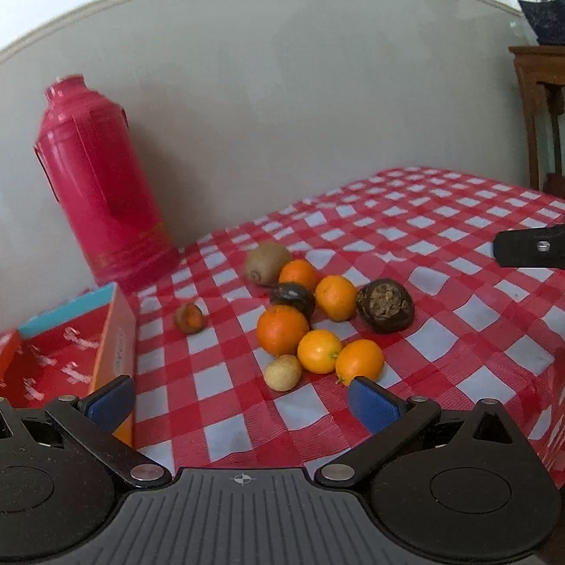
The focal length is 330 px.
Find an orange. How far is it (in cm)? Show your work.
Pixel: (319, 348)
Edges: (310, 371), (326, 330)
Size in the image = sqrt((326 - 310)**2 + (371 - 330)**2) = 44 px
Real size ~ 3.1 cm
Distance = focal length * real size / size in the image = 330 * 3.1 / 44 = 23.2 cm
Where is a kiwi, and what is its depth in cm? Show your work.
Pixel: (265, 261)
Edges: (253, 282), (277, 243)
Size in the image = sqrt((277 - 253)**2 + (282 - 243)**2) = 46 px
Real size ~ 5.2 cm
Distance = focal length * real size / size in the image = 330 * 5.2 / 46 = 37.3 cm
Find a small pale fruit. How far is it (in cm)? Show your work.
Pixel: (282, 373)
Edges: (269, 387), (297, 359)
Size in the image = sqrt((297 - 269)**2 + (387 - 359)**2) = 40 px
Real size ~ 2.8 cm
Distance = focal length * real size / size in the image = 330 * 2.8 / 40 = 23.1 cm
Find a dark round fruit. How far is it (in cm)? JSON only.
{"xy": [384, 303], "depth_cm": 22.9}
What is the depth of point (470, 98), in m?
0.62
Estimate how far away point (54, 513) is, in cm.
4.2
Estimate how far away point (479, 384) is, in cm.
16.5
